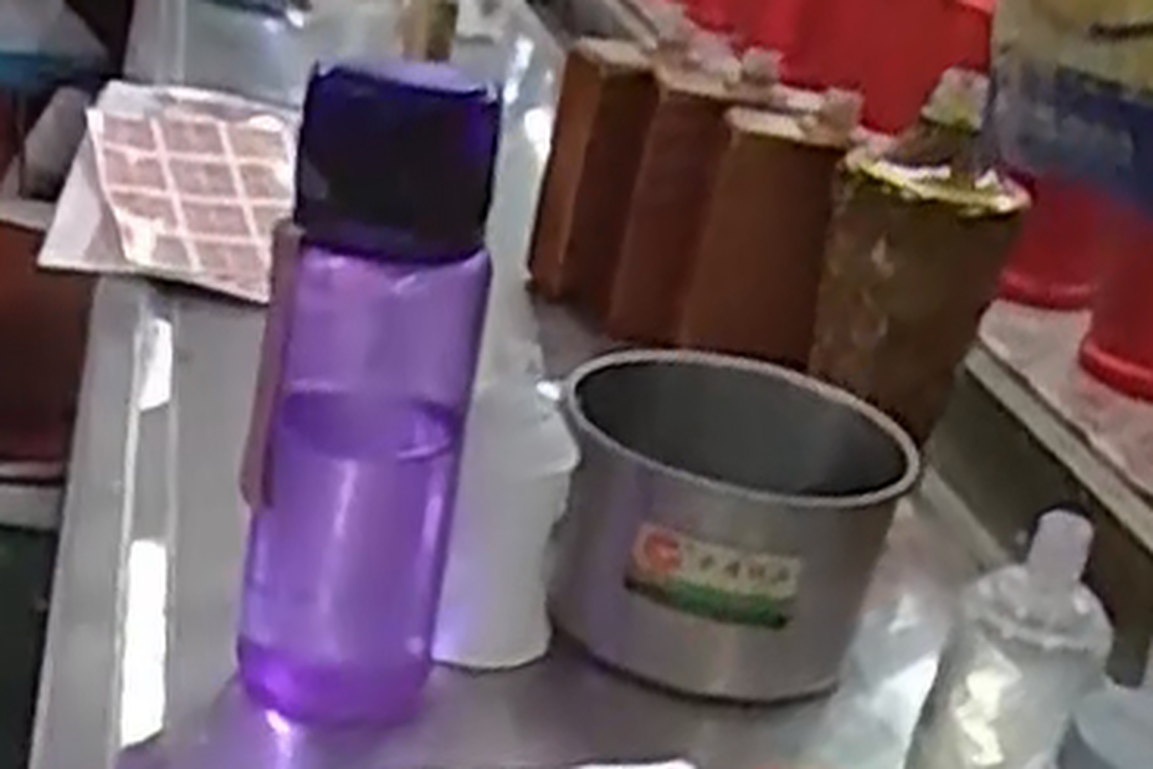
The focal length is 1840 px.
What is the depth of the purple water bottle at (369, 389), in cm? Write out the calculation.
Edges: (411, 60), (317, 722)
True size ≈ 23.2 cm
Size in the image = √((411 − 317)² + (722 − 60)²) = 669 px
Depth = focal length × true size / size in the image = 1840 × 23.2 / 669 = 63.8 cm
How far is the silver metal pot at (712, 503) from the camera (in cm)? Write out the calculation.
Edges: (569, 487), (913, 487)
True size ≈ 14.0 cm
Size in the image = 913 − 569 = 344 px
Depth = focal length × true size / size in the image = 1840 × 14.0 / 344 = 74.9 cm
